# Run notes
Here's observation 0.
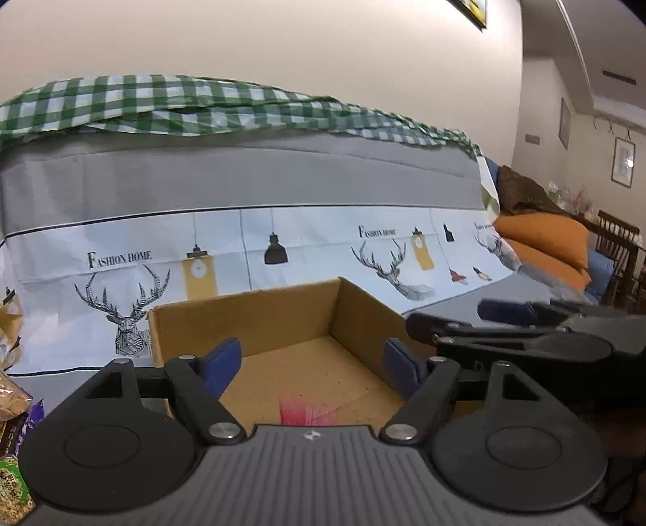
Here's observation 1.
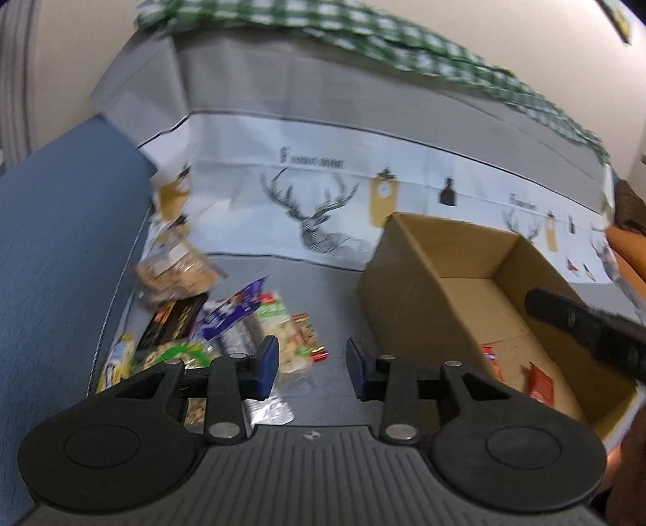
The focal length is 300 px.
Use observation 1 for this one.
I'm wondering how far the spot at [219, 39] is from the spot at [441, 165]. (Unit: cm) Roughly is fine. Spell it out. fifty-two centimetres
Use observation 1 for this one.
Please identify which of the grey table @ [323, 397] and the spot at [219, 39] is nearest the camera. the grey table @ [323, 397]
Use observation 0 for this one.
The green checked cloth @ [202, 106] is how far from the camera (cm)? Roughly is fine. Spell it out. fifty centimetres
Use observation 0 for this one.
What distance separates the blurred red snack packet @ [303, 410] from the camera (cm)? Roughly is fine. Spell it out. thirty-four centimetres
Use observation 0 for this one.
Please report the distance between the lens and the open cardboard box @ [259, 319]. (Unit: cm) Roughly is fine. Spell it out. forty centimetres
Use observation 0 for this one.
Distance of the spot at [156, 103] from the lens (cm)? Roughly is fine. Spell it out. forty-four centimetres
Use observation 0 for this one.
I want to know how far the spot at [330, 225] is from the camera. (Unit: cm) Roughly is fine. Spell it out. seventy-two centimetres
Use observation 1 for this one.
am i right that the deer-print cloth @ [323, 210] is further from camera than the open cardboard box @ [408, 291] yep
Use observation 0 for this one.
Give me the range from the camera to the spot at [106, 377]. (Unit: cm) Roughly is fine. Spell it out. eight centimetres
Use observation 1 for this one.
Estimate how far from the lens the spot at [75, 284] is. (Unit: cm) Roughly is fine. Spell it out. nineteen centimetres
